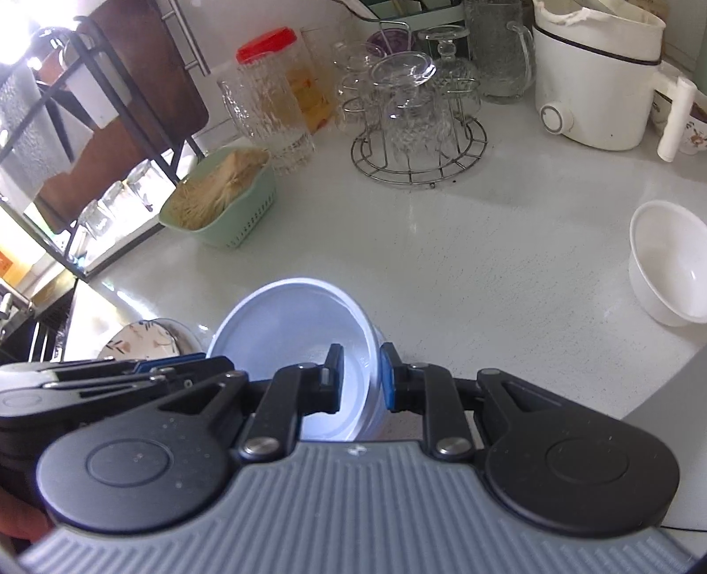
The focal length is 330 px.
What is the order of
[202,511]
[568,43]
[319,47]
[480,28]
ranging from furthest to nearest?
[319,47] > [480,28] > [568,43] > [202,511]

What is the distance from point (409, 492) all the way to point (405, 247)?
26.6 centimetres

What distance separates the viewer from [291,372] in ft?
0.315

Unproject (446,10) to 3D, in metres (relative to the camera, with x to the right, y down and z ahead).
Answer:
(0.124, -0.370, 0.337)

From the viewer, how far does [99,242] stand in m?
0.471

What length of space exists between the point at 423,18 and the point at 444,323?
0.401 metres

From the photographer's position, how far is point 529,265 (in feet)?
0.835

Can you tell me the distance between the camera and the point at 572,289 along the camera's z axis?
23.1cm

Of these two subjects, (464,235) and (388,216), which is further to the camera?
(388,216)

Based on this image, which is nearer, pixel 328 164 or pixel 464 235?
pixel 464 235

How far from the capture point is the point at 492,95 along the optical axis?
391 mm

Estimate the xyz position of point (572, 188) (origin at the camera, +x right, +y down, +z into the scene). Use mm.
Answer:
(226, -90, 284)

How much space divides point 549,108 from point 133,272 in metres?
0.605

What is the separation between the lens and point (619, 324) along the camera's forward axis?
0.200 meters

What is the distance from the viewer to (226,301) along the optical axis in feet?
1.063

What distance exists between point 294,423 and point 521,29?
1.478 feet

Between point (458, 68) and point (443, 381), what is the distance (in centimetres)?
36.2

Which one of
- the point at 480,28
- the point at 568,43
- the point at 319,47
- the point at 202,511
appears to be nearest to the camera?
the point at 202,511

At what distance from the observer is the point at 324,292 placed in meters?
0.173

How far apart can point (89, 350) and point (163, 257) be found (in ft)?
0.619

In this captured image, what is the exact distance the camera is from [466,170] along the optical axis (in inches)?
13.17

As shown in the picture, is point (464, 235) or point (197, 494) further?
point (464, 235)

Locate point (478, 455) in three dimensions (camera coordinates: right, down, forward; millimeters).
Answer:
(23, 35, 53)
